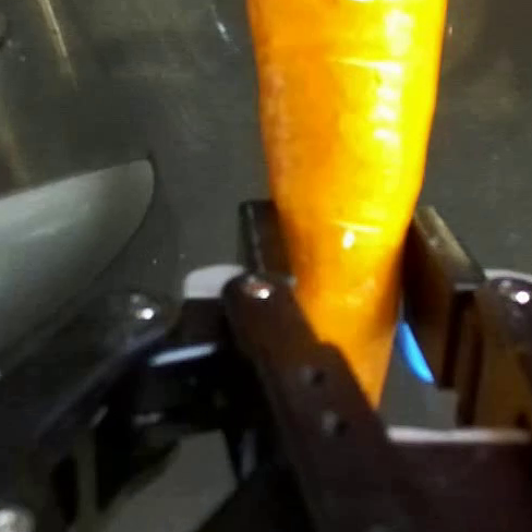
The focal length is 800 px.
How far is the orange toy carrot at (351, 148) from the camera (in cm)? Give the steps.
True size ≈ 3.2 cm
Edge pixels: (265, 148), (425, 148)
Apparent size = 425 - 265 = 160 px
Distance = focal length · true size / apparent size = 800 · 3.2 / 160 = 16.0 cm
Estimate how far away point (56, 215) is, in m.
0.188
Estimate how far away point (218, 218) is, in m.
0.271
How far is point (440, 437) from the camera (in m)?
0.098
